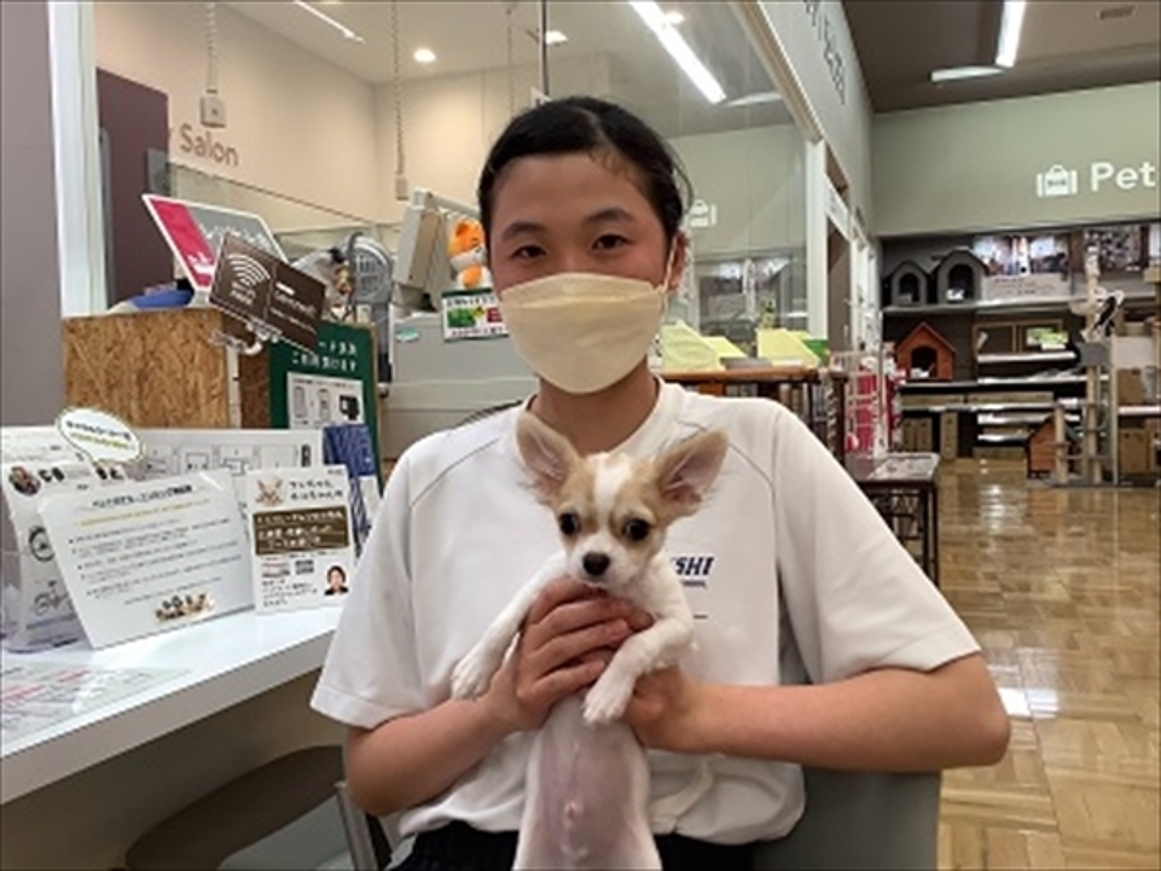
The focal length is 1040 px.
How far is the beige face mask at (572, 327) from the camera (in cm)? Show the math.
Edges: (497, 299), (668, 299)
Physical size ≈ 13.1 cm
Size in pixels = 668 - 497 = 171 px
Distance from the camera = focal length * physical size / size in pixels = 1040 * 13.1 / 171 = 79.7 cm
